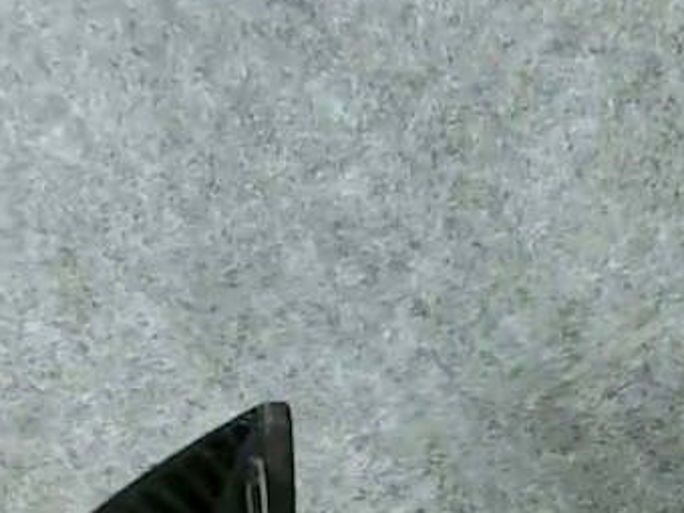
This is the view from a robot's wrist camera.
<question>Tell me if the spot at pixel (584, 459) is nearer to the camera than 130 millimetres. Return a boolean.</question>
<answer>false</answer>
<question>Tell me if the spot at pixel (139, 361) is nearer to the camera than 410 millimetres. Return a boolean.</question>
<answer>true</answer>
<question>Tell me if the spot at pixel (248, 194) is nearer to the camera than 500 millimetres. Return a boolean.</question>
<answer>true</answer>
<question>Tell me if the spot at pixel (487, 186) is nearer to the camera than 100 millimetres. Return a boolean.</question>
<answer>false</answer>
<question>Tell me if the spot at pixel (113, 232) is nearer to the camera than 90 millimetres. Return a boolean.</question>
<answer>false</answer>
<question>Tell me if the spot at pixel (190, 17) is nearer to the camera than 100 millimetres. Return a boolean.</question>
<answer>false</answer>
<question>How far is the spot at pixel (248, 194) away from the spot at pixel (274, 244) in mm? A rough figure will do.</question>
<answer>13</answer>
<question>Estimate how far from the lens the spot at pixel (274, 244) is. Measure in mm. A rough figure will do.</question>
<answer>207</answer>
